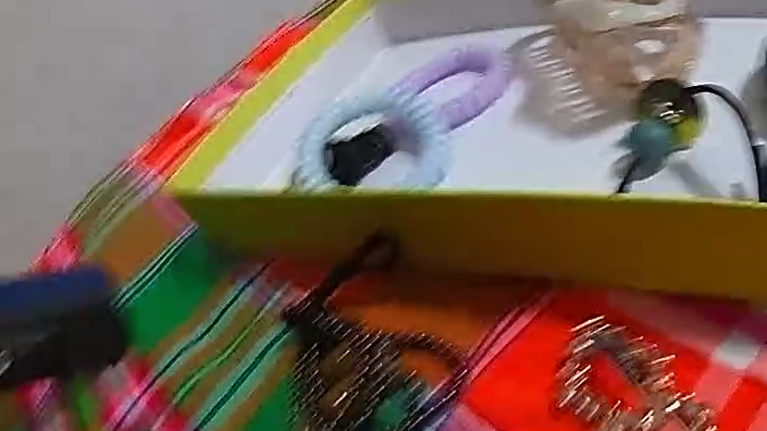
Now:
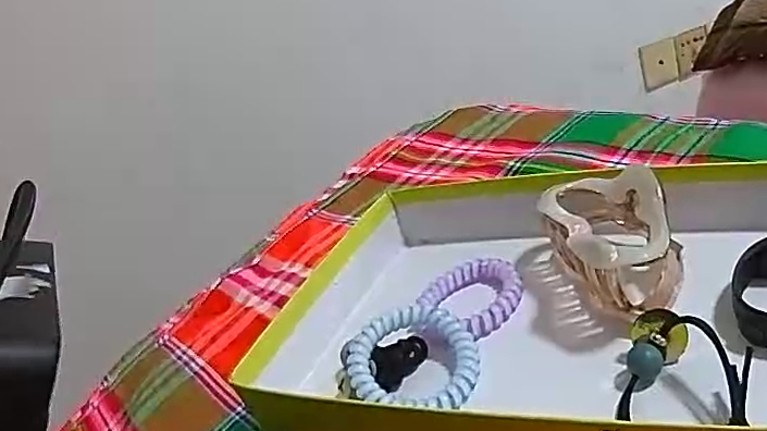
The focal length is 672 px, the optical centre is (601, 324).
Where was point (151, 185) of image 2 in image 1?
[151, 33]
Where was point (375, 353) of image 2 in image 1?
[332, 144]
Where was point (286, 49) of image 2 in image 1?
out of view
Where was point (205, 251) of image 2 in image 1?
hidden
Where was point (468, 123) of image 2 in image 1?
out of view
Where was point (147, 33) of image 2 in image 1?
out of view
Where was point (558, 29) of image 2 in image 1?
out of view
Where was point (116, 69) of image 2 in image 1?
out of view
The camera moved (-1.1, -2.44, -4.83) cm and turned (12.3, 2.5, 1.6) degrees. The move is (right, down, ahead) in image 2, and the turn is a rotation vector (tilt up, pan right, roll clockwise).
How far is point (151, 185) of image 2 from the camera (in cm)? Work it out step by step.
In image 1: (151, 33)
Lens distortion: too large to triangulate
Depth by eye ~ 77.4 cm
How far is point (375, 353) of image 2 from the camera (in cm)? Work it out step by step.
In image 1: (332, 144)
Lens distortion: too large to triangulate
Depth by eye ~ 26.5 cm
